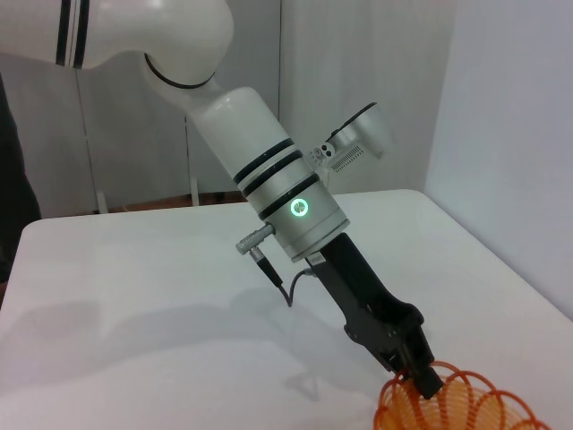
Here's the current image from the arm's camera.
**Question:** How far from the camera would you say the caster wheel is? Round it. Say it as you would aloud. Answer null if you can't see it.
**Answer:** null

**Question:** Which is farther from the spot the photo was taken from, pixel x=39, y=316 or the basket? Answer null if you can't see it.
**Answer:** pixel x=39, y=316

